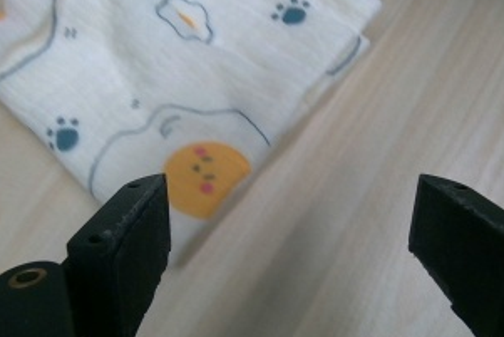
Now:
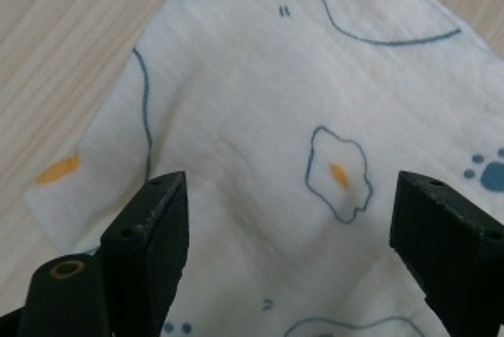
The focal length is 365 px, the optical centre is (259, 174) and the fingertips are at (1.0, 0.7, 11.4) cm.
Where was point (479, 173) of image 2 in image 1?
[281, 15]
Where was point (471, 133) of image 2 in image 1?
out of view
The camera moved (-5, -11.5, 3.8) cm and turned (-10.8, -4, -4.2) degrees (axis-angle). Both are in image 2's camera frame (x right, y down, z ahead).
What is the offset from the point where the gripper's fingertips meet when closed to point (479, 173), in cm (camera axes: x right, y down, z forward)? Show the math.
Match in image 1: (281, 15)
Lens distortion: small
Corrected for the turn = (281, 15) rotated by (10.8, 4, 4.2) degrees = (326, -74)
Disparity in y = -74 - 173 = -247 px
Pixels from centre = -74 - 174 = -248 px
Depth = (focal length × move down - pixels from centre × move ahead) / disparity = (365 × (-11.5) - (-248) × 3.8) / (-247) = (-4197.5 - (-942.4)) / (-247) = -3255.1 / (-247) = 13.2 cm
Right of the camera = (x - centre x) × depth / focal length = (479 - 259) × 13.2 / 365 = 8.0 cm
Down from the camera = (y - centre y) × depth / focal length = (173 - 174) × 13.2 / 365 = 0.0 cm
Offset = (right, down, depth) - fingertips = (8.0, 0.0, 13.2) - (1.0, 0.7, 11.4) = (7.0, -0.7, 1.8) cm
Between the fingers? no
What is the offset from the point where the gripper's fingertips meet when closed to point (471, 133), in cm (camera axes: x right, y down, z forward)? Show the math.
Match in image 1: out of view, so can't triangulate
Depth by eye ≈ 13.2 cm
Right of the camera = (x - centre x) × depth / focal length = (471 - 259) × 13.2 / 365 = 7.7 cm
Down from the camera = (y - centre y) × depth / focal length = (133 - 174) × 13.2 / 365 = -1.5 cm
Offset = (right, down, depth) - fingertips = (7.7, -1.5, 13.2) - (1.0, 0.7, 11.4) = (6.7, -2.2, 1.8) cm
Between the fingers? no
